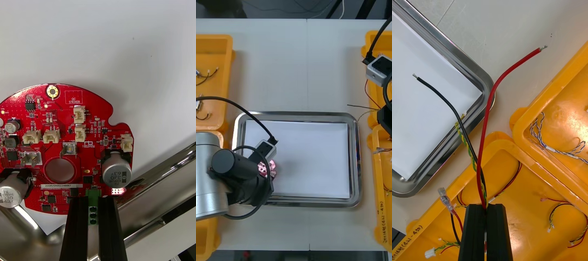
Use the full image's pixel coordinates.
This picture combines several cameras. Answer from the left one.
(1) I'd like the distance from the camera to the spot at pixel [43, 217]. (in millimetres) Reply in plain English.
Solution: The depth of the spot at pixel [43, 217] is 132 mm.
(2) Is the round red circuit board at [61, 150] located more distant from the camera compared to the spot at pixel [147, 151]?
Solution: Nope.
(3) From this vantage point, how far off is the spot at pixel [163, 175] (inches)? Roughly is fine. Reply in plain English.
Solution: The camera is separated from the spot at pixel [163, 175] by 5 in.
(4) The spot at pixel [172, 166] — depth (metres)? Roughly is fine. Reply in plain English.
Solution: The z-distance from the camera to the spot at pixel [172, 166] is 0.13 m.
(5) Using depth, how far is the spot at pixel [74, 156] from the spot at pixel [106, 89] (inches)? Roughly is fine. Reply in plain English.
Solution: The distance of the spot at pixel [74, 156] from the spot at pixel [106, 89] is about 2 in.
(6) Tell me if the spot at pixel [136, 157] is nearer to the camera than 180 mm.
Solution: Yep.
